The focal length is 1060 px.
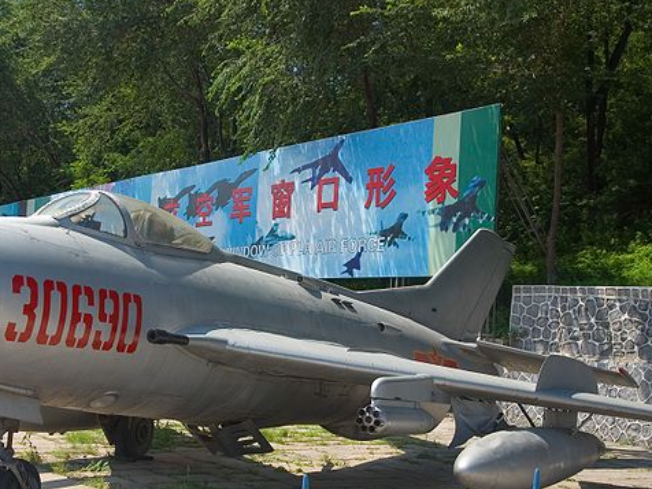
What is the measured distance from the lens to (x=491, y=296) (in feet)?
48.2

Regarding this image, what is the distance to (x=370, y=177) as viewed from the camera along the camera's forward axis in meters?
17.7

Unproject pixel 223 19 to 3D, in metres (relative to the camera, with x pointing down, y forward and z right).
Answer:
(-5.07, 23.95, -2.30)

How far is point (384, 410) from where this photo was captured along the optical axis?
9254 mm

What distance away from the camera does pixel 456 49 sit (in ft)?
73.2

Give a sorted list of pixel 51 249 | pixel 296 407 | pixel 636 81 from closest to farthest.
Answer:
pixel 51 249 → pixel 296 407 → pixel 636 81

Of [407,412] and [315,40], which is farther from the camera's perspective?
[315,40]

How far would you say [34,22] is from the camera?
3405 cm

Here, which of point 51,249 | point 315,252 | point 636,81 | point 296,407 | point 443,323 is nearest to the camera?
point 51,249

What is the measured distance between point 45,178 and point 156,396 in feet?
150

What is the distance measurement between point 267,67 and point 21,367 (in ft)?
51.0

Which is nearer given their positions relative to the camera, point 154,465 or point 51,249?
point 51,249

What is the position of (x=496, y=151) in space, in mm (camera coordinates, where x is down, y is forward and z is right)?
(-1316, 15163, 2408)

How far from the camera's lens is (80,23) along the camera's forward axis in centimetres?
3274

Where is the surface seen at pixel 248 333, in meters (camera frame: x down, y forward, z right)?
(0.85, 10.07, -0.74)

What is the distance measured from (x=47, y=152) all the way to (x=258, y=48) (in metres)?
30.5

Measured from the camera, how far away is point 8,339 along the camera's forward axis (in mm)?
8079

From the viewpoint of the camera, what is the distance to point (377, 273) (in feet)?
57.2

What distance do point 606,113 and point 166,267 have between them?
72.3 feet

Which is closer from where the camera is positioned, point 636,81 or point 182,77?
point 636,81

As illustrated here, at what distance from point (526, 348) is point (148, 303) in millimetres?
9624

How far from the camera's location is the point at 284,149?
65.2ft

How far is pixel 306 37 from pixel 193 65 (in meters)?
13.4
